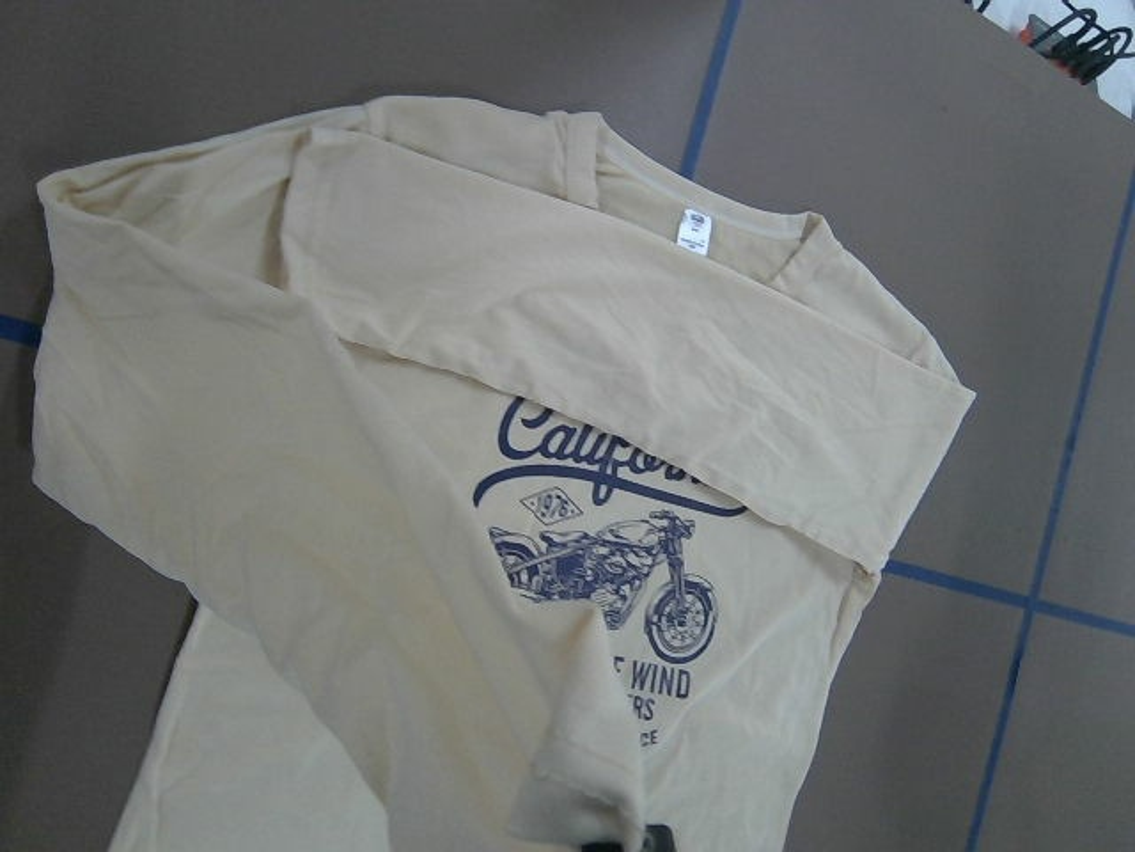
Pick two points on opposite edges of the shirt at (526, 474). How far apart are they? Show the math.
Real size ≈ 53.3 cm
Edges: (34, 474), (931, 474)
Apparent size = 931 − 34 = 897 px
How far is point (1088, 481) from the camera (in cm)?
66.7
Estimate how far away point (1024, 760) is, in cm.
65.2
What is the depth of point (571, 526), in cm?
47.3
